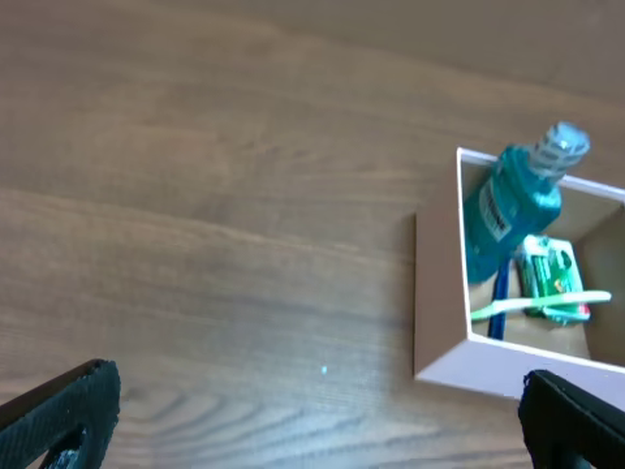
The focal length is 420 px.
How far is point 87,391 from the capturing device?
8.4 centimetres

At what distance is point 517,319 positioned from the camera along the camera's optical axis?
1.359 ft

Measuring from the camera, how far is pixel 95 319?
343 millimetres

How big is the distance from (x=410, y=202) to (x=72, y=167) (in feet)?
1.163

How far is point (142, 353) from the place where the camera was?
0.336m

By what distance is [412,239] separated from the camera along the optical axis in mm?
447

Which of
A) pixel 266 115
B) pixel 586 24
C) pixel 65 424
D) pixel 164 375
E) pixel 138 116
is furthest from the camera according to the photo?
pixel 586 24

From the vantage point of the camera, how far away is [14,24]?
0.520 m

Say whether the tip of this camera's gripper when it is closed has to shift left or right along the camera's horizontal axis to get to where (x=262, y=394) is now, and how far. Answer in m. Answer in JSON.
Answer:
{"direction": "left", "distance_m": 0.040}

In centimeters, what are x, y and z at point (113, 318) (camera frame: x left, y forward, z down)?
(16.2, 34.6, 6.9)

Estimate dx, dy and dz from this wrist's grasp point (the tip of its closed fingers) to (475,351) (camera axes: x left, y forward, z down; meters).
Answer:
(-0.115, 0.199, 0.048)

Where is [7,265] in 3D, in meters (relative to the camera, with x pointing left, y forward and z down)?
(0.256, 0.355, 0.026)

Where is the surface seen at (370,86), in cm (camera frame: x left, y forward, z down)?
(-8.0, 57.8, -20.2)

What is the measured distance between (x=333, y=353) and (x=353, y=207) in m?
0.163

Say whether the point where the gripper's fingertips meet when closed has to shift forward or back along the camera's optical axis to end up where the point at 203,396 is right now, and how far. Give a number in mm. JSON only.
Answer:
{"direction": "forward", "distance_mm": 231}

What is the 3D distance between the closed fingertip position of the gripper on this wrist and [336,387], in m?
0.271

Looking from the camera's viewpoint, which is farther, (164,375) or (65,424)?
(164,375)

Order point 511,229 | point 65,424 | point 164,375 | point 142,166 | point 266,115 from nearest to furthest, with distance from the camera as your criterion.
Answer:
point 65,424, point 164,375, point 511,229, point 142,166, point 266,115

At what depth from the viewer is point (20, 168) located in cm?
40.8

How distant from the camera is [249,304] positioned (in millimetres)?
375

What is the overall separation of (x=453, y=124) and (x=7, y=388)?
1.812 feet

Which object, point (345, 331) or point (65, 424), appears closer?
point (65, 424)

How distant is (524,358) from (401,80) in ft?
1.429

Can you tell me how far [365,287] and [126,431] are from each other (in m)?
0.230

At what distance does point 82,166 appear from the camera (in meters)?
0.423

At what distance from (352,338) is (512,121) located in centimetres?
41.5

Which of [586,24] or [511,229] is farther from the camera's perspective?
[586,24]
